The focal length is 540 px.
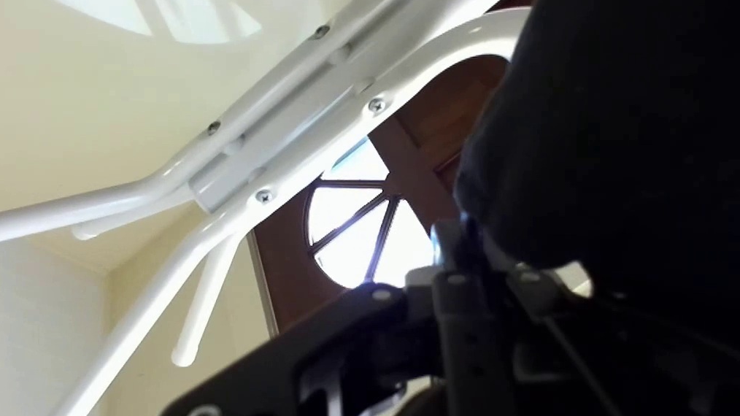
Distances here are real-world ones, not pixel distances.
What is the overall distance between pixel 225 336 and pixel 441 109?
3.180 feet

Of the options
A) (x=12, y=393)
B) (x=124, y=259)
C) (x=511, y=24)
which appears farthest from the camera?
(x=124, y=259)

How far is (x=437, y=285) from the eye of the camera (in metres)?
0.125

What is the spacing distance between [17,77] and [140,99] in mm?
314

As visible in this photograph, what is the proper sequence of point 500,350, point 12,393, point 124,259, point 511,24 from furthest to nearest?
1. point 124,259
2. point 12,393
3. point 511,24
4. point 500,350

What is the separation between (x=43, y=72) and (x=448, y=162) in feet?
3.778

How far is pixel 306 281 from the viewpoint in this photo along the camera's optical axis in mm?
1642

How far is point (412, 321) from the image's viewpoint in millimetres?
122

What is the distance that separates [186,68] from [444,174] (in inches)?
33.42

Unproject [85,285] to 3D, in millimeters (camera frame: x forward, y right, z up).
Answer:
(1878, -990, -270)

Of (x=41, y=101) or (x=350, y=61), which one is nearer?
(x=350, y=61)

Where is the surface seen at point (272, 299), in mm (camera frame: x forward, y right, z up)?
(1679, -304, -285)

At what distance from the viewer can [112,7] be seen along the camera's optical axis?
4.717ft

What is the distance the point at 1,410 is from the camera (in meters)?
1.417

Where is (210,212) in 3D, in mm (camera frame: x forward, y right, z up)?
(324, -96, -3)

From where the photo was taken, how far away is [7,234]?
302 mm

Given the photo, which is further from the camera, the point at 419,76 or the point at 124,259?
the point at 124,259

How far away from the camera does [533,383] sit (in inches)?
3.77

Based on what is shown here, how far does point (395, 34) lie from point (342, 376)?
8.90 inches

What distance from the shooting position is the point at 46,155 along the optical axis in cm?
162.7

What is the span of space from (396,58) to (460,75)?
1.352 meters

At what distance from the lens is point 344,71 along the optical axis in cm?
29.7

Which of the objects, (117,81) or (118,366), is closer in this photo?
(118,366)
